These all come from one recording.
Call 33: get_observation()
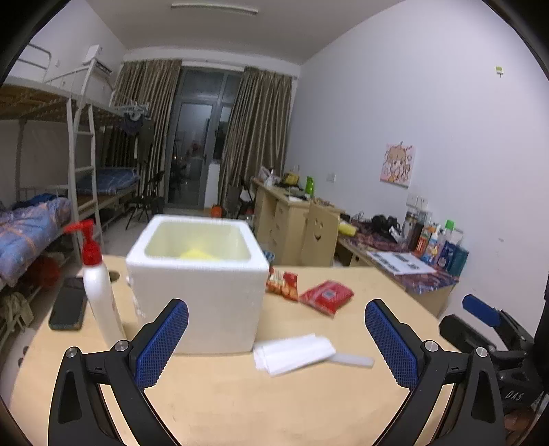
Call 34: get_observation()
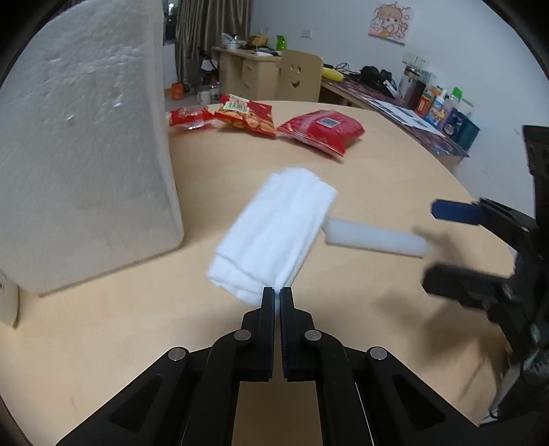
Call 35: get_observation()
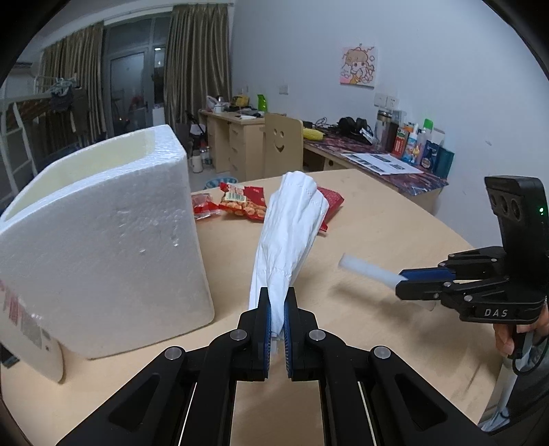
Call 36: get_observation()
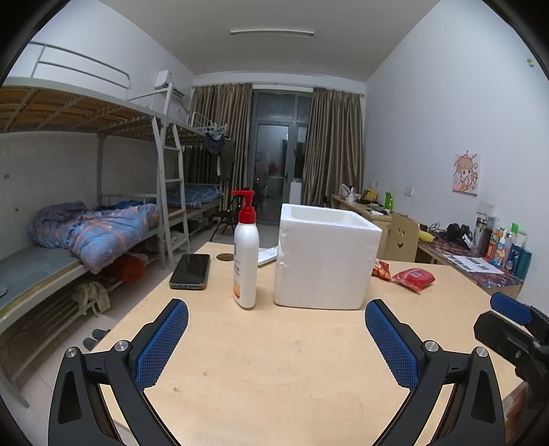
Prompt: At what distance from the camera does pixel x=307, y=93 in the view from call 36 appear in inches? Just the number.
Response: 128.9

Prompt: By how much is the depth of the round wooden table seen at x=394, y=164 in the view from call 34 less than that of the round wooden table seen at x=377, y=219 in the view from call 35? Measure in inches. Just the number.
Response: 3.8

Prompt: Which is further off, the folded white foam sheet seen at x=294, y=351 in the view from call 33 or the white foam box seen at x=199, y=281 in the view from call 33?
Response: folded white foam sheet

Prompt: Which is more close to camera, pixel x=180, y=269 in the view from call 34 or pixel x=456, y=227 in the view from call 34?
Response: pixel x=180, y=269 in the view from call 34

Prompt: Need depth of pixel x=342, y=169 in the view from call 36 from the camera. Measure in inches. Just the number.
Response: 139.4

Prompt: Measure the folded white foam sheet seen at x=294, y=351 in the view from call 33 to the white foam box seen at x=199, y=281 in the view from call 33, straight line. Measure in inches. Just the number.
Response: 7.6

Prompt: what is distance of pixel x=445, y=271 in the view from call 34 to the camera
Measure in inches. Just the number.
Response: 3.0

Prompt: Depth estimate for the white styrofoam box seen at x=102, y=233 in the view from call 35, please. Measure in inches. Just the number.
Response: 3.4

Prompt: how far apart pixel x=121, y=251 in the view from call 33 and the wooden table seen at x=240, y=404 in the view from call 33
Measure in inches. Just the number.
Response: 87.9

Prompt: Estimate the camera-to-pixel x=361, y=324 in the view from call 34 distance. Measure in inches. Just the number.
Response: 5.0

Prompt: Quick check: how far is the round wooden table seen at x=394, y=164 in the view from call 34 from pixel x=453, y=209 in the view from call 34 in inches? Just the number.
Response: 6.6

